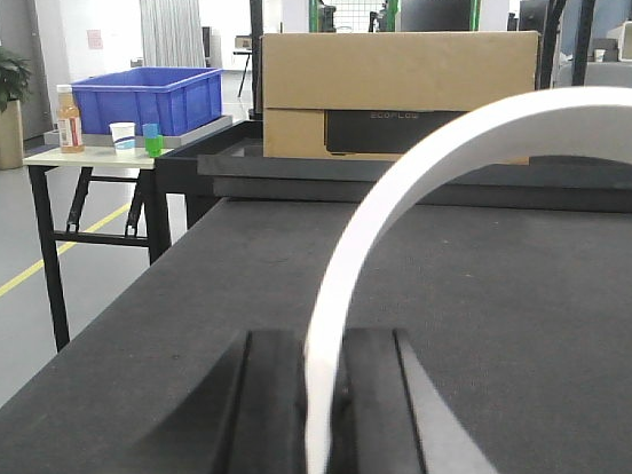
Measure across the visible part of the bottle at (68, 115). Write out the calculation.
Actual span ≈ 18.0 cm
Edges: (64, 85), (73, 152)
Span in pixels = √((73 - 64)² + (152 - 85)²) = 68 px
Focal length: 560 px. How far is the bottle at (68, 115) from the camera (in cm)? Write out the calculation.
Distance from the camera = focal length · actual span / span in pixels = 560 · 18.0 / 68 = 148.2 cm
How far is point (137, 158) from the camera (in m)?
1.456
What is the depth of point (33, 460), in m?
0.419
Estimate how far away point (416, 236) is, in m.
0.832
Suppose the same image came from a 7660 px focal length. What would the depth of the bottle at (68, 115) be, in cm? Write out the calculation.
Distance from the camera = focal length · actual span / span in pixels = 7660 · 18.0 / 68 = 2027.6 cm
